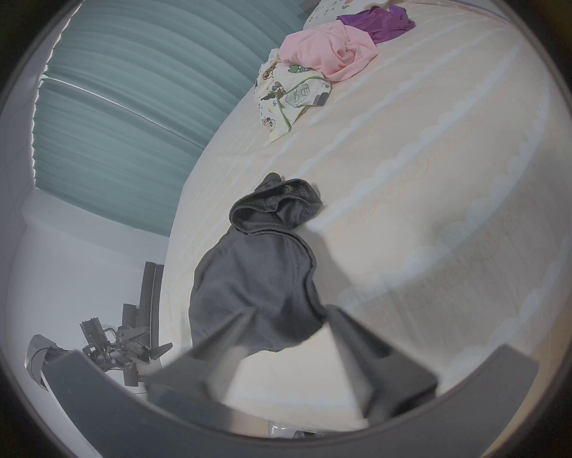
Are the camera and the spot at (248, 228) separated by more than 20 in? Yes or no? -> no
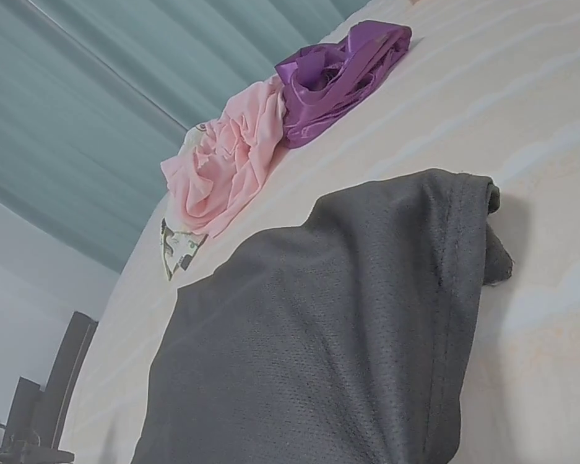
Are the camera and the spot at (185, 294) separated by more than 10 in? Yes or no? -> yes
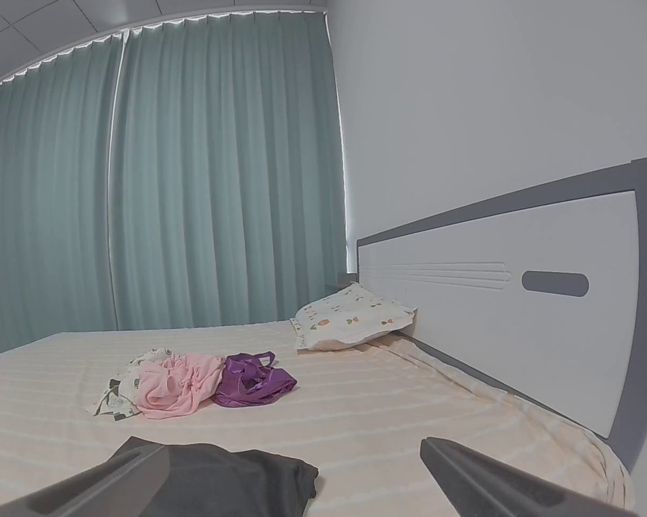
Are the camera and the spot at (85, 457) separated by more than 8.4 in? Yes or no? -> yes
